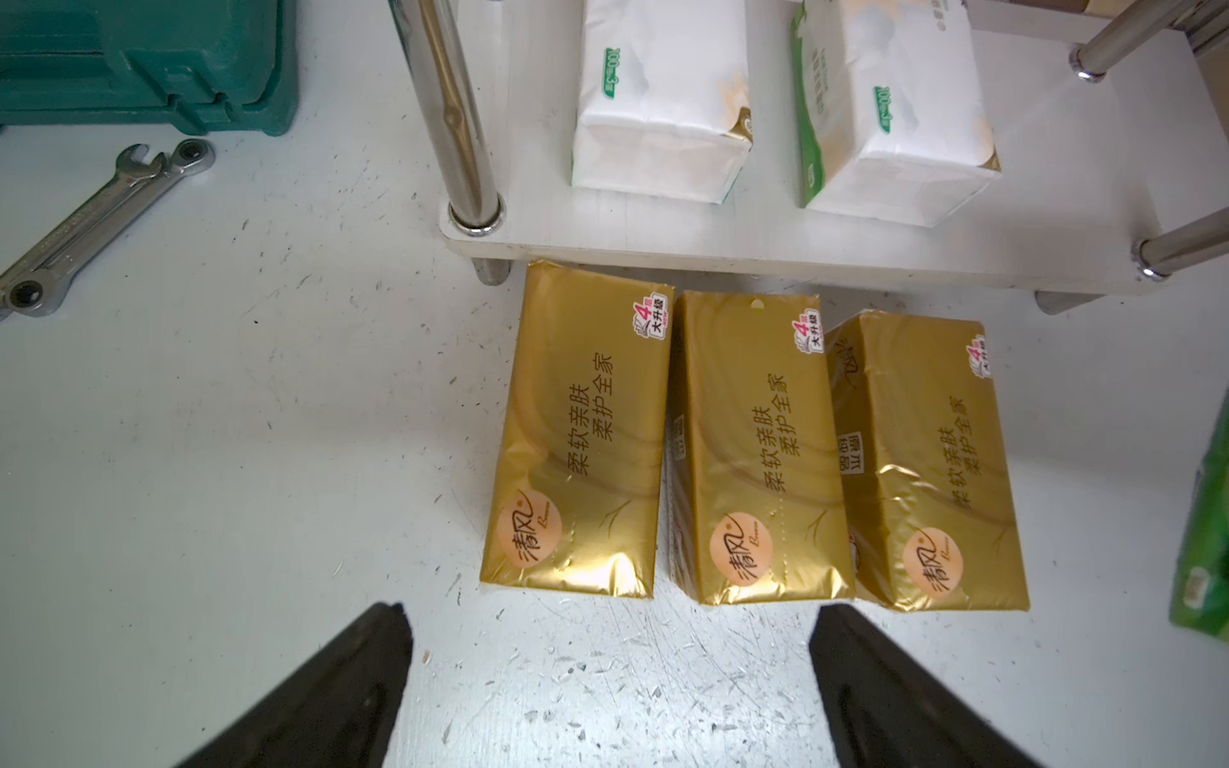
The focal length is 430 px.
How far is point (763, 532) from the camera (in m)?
0.211
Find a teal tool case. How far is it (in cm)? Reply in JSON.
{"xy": [189, 65], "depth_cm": 25.1}
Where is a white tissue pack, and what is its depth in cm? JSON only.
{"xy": [663, 113], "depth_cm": 20.3}
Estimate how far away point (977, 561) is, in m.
0.224
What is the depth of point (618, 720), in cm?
24.9
